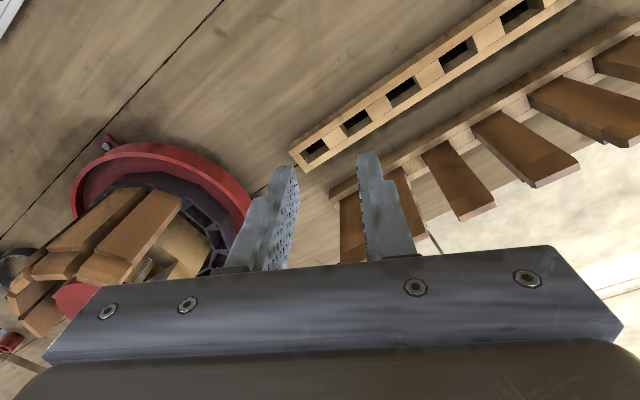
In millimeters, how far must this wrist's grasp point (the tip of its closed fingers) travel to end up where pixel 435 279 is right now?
100

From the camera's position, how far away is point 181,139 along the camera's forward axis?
0.330m

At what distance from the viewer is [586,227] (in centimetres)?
131.8

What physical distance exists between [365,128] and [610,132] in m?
0.177

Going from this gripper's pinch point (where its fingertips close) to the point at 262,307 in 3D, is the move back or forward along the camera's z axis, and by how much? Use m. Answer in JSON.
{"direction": "back", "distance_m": 0.092}

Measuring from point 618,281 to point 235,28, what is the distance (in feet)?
7.037

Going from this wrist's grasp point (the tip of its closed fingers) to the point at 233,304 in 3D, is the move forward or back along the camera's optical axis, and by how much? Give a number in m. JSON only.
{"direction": "back", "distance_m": 0.089}

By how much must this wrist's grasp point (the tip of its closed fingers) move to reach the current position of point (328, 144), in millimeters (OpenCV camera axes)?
(5, -45, 146)

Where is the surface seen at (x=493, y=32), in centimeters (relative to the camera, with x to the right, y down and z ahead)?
(14.3, -13.8, 23.5)

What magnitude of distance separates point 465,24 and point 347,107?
11.9 centimetres

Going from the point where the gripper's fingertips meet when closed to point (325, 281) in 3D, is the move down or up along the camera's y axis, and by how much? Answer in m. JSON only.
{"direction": "down", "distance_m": 0.031}

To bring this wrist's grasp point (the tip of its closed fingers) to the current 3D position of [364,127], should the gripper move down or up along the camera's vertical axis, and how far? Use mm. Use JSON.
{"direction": "up", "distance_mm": 60}

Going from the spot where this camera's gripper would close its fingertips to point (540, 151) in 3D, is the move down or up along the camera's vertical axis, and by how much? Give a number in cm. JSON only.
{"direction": "up", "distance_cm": 2.2}

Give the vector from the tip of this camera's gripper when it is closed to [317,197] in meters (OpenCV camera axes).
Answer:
(-0.007, 0.010, 0.213)

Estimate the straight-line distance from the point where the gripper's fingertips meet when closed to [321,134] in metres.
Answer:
0.151

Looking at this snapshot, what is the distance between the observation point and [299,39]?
0.875ft

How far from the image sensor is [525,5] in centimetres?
24.4

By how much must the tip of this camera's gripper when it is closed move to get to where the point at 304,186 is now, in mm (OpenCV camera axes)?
(-23, -4, 205)

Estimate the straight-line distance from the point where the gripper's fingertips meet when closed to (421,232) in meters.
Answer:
0.109

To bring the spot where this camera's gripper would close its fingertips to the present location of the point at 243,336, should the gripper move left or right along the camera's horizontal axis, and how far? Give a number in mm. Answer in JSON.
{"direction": "left", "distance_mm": 19}
